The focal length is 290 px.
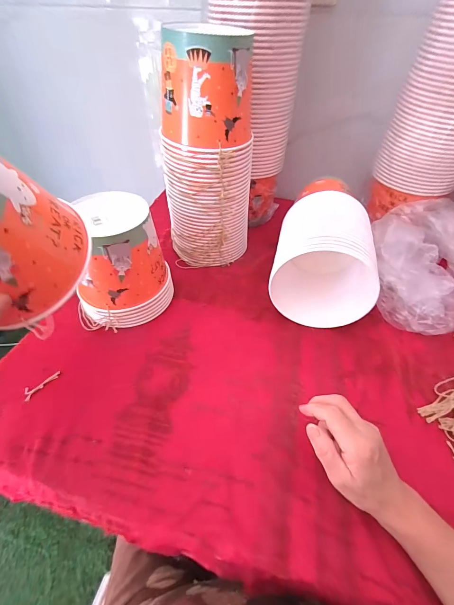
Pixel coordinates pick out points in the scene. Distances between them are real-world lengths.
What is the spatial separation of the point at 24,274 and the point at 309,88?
88.2 centimetres

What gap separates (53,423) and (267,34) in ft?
2.211

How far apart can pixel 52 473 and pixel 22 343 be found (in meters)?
0.218

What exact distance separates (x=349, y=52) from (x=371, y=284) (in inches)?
25.87

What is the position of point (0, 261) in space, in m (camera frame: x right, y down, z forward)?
(-0.193, -0.035, 0.246)

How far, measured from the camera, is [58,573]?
34.94 inches

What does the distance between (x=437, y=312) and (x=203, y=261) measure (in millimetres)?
436

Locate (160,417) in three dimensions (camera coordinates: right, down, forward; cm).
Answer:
(-9.1, 15.7, 39.2)

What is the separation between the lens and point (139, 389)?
423 millimetres

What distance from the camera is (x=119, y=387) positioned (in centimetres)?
42.7

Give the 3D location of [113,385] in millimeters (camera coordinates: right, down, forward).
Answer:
(-170, 124, 432)

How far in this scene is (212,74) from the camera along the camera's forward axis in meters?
0.395

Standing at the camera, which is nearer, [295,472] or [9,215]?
[9,215]

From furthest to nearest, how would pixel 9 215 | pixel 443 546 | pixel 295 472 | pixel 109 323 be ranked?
pixel 109 323 → pixel 295 472 → pixel 443 546 → pixel 9 215

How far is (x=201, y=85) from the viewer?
1.327 ft

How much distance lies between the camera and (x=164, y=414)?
0.395 metres

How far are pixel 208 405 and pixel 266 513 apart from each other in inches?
5.55

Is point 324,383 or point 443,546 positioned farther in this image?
point 324,383

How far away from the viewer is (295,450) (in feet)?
1.195

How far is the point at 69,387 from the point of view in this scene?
42.6 centimetres

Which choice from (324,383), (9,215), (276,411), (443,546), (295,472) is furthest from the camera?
(324,383)

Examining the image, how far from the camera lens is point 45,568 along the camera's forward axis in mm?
896

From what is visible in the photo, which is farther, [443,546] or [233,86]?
[233,86]
